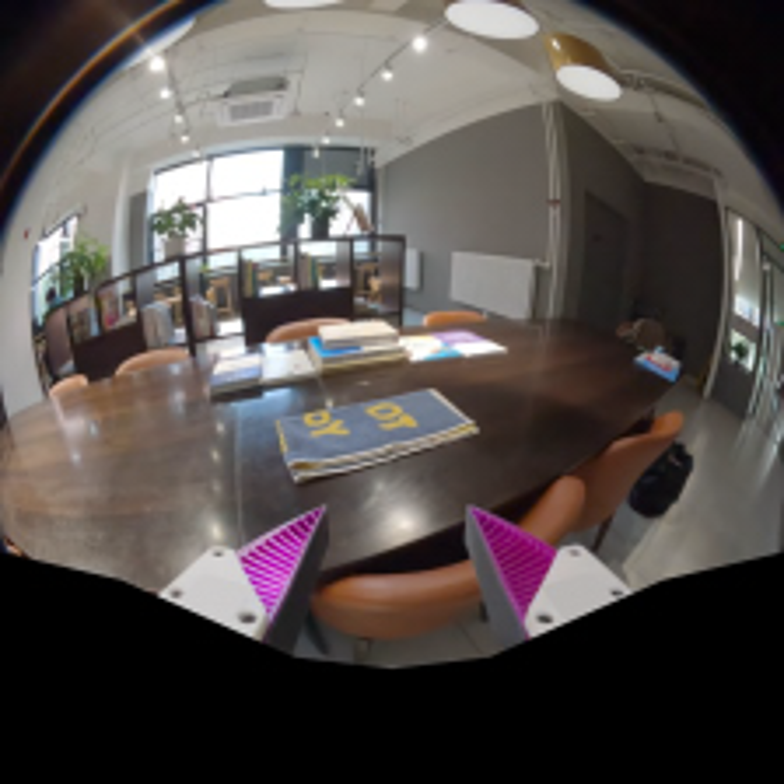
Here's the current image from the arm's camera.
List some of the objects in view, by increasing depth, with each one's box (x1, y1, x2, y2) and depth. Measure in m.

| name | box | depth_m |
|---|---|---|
| orange leather chair | [312, 476, 584, 640] | 0.298 |
| stack of books | [276, 388, 480, 483] | 0.562 |
| orange leather chair | [574, 413, 682, 550] | 0.576 |
| stack of books | [210, 346, 318, 399] | 0.853 |
| stack of books | [308, 322, 410, 374] | 0.871 |
| orange leather chair | [116, 346, 189, 378] | 1.001 |
| orange leather chair | [266, 318, 346, 343] | 1.194 |
| green potted plant | [150, 200, 203, 259] | 1.404 |
| orange leather chair | [424, 312, 486, 329] | 1.436 |
| green potted plant | [280, 175, 354, 238] | 1.654 |
| white radiator | [452, 252, 539, 318] | 3.259 |
| white radiator | [402, 248, 420, 290] | 5.181 |

